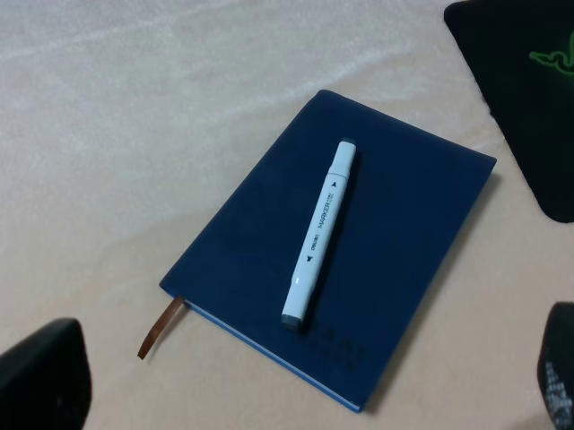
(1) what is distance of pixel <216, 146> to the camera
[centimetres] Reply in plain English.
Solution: Maybe 42.8 centimeters.
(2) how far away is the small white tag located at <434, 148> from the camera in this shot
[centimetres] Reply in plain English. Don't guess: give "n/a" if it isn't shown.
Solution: n/a
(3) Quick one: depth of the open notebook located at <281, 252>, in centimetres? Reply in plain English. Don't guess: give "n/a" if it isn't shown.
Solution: n/a
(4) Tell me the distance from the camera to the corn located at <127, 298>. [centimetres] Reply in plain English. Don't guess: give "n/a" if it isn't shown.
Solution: n/a
